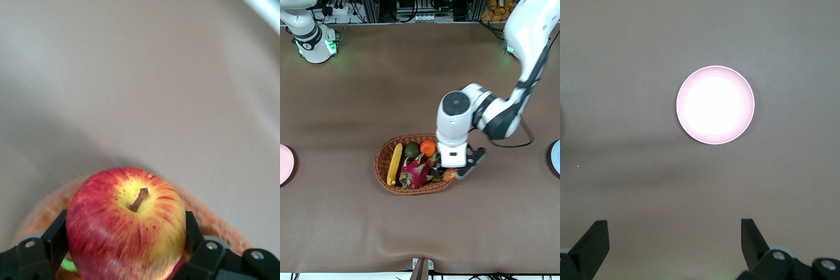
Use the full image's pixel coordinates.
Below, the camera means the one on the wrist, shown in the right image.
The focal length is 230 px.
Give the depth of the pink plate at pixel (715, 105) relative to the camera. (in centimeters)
roughly 58.5 cm
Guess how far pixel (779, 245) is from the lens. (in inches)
roughly 25.8 in
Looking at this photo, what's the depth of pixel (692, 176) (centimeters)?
roughly 62.2 cm
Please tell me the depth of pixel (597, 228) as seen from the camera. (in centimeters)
roughly 13.3 cm
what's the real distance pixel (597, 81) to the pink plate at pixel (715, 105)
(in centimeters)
roughly 31.7 cm
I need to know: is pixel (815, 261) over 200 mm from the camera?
no
